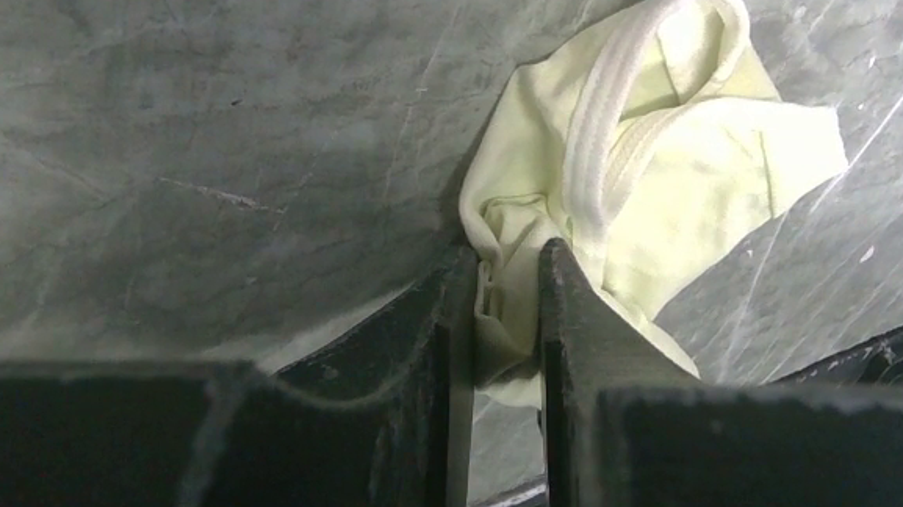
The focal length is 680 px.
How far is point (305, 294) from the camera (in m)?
0.134
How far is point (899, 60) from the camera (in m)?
0.223
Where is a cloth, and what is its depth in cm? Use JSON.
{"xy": [661, 147], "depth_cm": 15.7}
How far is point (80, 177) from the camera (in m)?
0.098
